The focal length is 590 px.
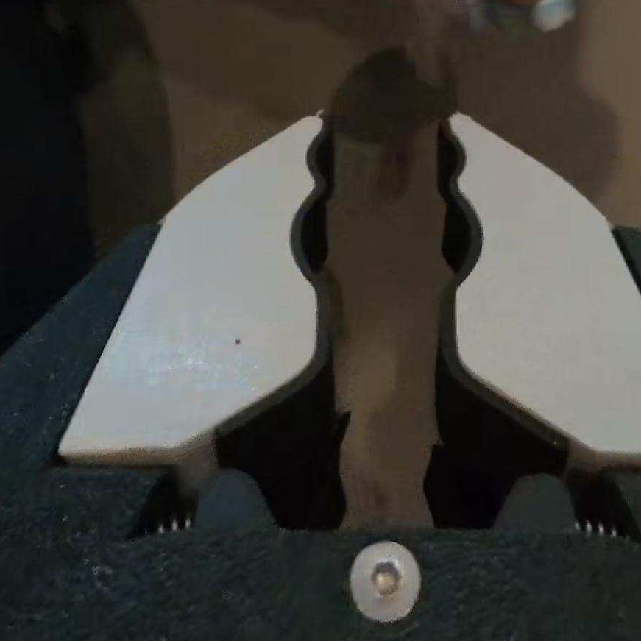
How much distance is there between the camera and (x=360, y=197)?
205 mm

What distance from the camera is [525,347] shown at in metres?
0.073

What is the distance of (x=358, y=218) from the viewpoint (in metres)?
0.205

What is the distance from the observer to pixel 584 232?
86 mm

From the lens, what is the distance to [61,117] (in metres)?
0.219

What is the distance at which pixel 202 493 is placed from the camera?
0.065 m

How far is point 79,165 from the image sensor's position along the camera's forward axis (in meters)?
0.226

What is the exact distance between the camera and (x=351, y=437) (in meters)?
0.204

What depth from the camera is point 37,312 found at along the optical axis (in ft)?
0.690
